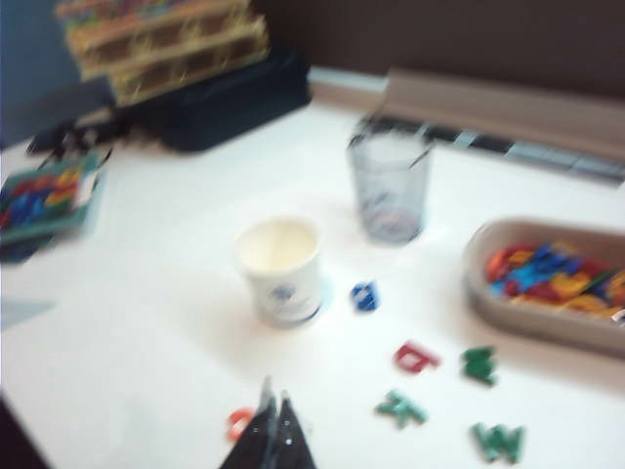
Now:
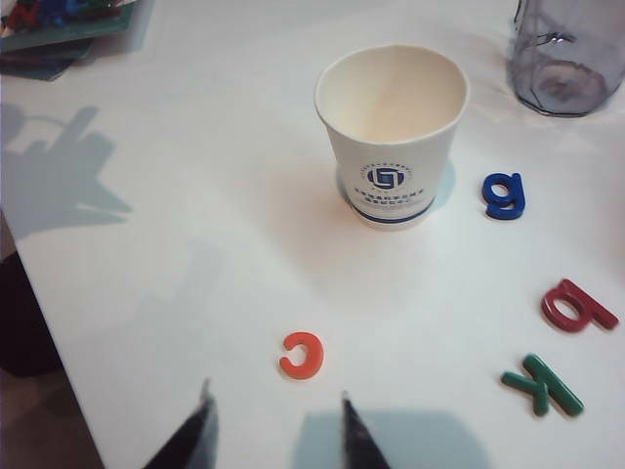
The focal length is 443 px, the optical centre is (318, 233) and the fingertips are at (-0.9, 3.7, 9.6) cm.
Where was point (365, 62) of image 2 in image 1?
[261, 228]
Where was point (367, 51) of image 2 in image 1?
[261, 222]
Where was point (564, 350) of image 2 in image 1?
[413, 384]
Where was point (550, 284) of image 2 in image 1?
[399, 345]
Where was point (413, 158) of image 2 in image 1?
[296, 278]
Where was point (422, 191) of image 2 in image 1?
[308, 298]
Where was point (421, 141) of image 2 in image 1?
[297, 267]
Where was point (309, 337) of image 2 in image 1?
[247, 410]
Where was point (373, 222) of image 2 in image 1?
[282, 326]
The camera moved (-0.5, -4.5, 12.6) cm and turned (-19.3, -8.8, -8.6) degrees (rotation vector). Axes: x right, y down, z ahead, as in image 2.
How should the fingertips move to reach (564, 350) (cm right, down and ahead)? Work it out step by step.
Same point in image 1: (413, 384)
Lens distortion: small
Without the rotation = (413, 384) rotated by (19.3, 8.8, 8.6) degrees = (467, 250)
Shift in y = 250 − 350 = -100 px
Pixels from centre = 250 − 233 = 17 px
Depth = (focal length × move down − pixels from centre × move ahead) / shift = (443 × (-4.5) − 17 × 12.6) / (-100) = (-1993.5 − 214.2) / (-100) = -2207.7 / (-100) = 22.1 cm
Right of the camera = (x − centre x) × depth / focal length = (564 − 318) × 22.1 / 443 = 12.3 cm
Down from the camera = (y − centre y) × depth / focal length = (350 − 233) × 22.1 / 443 = 5.8 cm
Offset = (right, down, depth) − fingertips = (12.3, 5.8, 22.1) − (-0.9, 3.7, 9.6) = (13.2, 2.1, 12.5) cm
Between the fingers? no
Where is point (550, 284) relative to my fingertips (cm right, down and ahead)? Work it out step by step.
Same point in image 1: (399, 345)
Lens distortion: small
Without the rotation = (399, 345) rotated by (19.3, 8.8, 8.6) degrees = (462, 211)
Shift in x = 462 − 550 = -88 px
Pixels from centre = 462 − 318 = 144 px
Depth = (focal length × move right − pixels from centre × move ahead) / shift = (443 × (-0.5) − 144 × 12.6) / (-88) = (-221.5 − 1814.4) / (-88) = -2035.9 / (-88) = 23.1 cm
Right of the camera = (x − centre x) × depth / focal length = (550 − 318) × 23.1 / 443 = 12.1 cm
Down from the camera = (y − centre y) × depth / focal length = (284 − 233) × 23.1 / 443 = 2.7 cm
Offset = (right, down, depth) − fingertips = (12.1, 2.7, 23.1) − (-0.9, 3.7, 9.6) = (13.0, -1.0, 13.5) cm
Between the fingers? no
